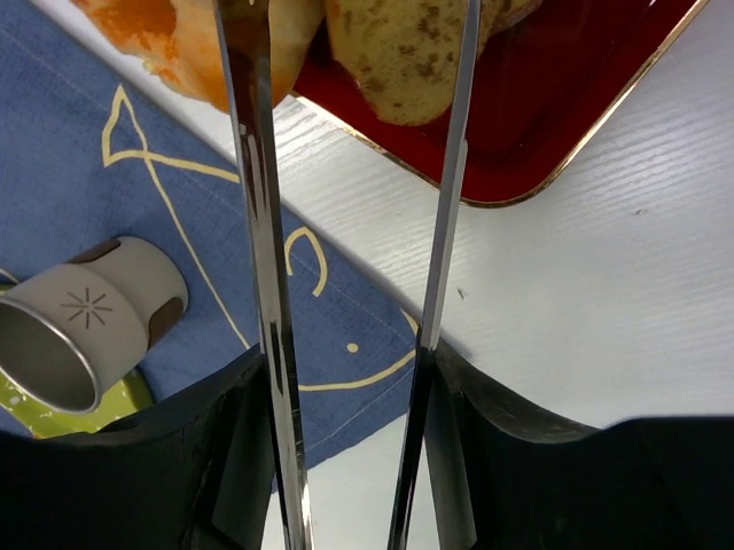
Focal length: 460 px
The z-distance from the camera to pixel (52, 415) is 42.9cm.
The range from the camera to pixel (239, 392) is 9.1cm.
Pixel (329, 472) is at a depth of 34.1cm.
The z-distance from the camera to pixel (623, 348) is 21.2cm.
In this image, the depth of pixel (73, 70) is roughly 22.6cm.
